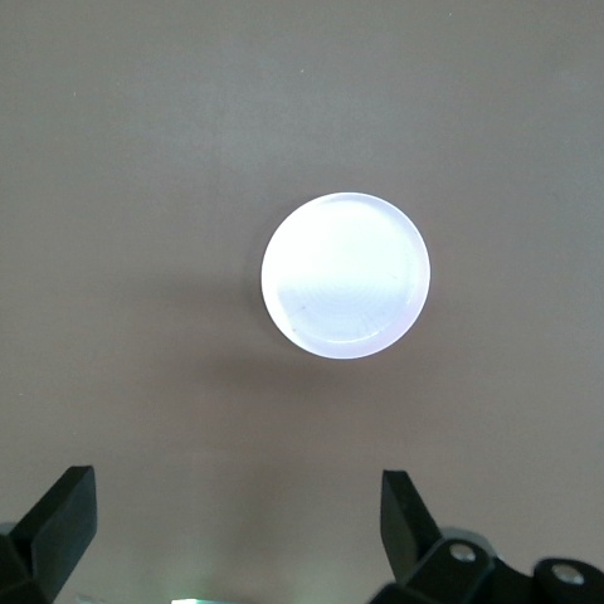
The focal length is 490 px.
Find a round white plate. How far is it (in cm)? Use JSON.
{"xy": [345, 271], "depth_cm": 54.2}
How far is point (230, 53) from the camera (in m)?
0.497
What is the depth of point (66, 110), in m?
0.509
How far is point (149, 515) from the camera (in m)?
0.616
